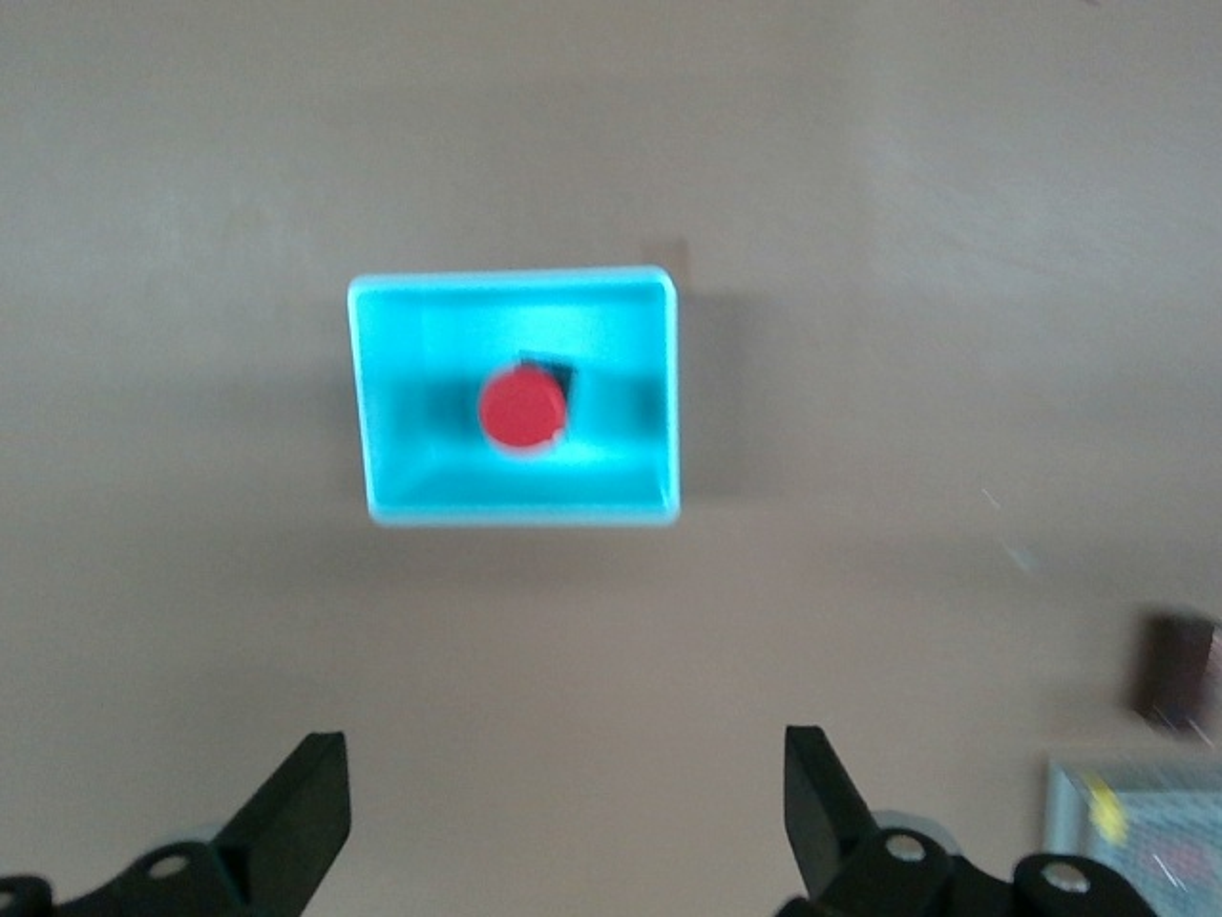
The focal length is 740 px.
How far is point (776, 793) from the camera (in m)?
0.442
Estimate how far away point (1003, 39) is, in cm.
34.9
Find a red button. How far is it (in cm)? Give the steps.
Pixel: (520, 405)
Opposite edges: (481, 425), (565, 392)
Span in the image = sqrt((565 - 481)**2 + (425 - 392)**2) = 90 px
Physical span ~ 4.0 cm
Depth = focal length * physical span / span in the image = 740 * 4.0 / 90 = 32.9 cm
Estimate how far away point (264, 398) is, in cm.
41.2
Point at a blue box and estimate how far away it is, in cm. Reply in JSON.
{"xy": [631, 392], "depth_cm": 39.8}
